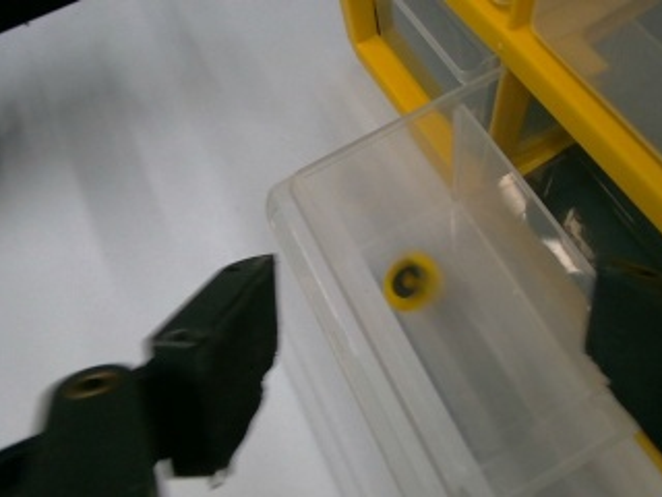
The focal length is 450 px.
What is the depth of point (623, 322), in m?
0.087
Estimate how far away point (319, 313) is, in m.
0.143
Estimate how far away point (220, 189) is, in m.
0.279
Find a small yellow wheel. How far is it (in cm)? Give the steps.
Position in the image: (412, 282)
Opposite edges: (385, 295), (437, 269)
Size in the image = sqrt((437 - 385)^2 + (295 - 269)^2) = 58 px
Real size ≈ 3.2 cm
Distance = focal length * real size / size in the image = 450 * 3.2 / 58 = 24.8 cm
